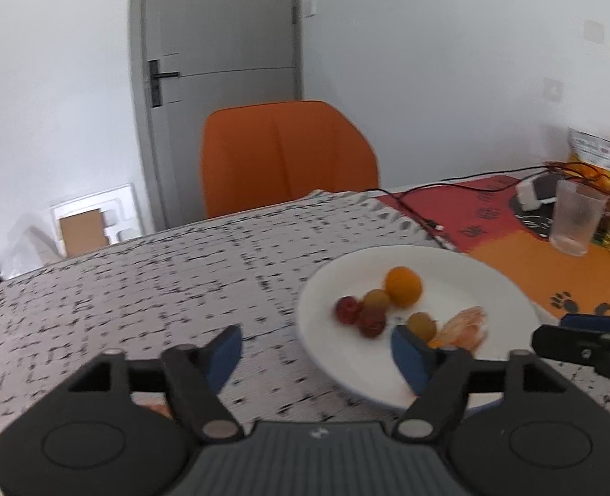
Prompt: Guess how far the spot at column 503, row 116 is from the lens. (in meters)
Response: 0.736 meters

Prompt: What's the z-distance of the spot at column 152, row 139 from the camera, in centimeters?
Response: 143.8 centimeters

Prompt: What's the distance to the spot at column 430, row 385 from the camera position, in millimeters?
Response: 75 millimeters

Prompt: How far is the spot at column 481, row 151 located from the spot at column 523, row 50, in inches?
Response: 13.0 inches

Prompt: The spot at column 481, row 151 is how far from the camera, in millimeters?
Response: 841 millimeters

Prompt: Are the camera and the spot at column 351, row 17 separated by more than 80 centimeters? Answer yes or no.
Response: yes

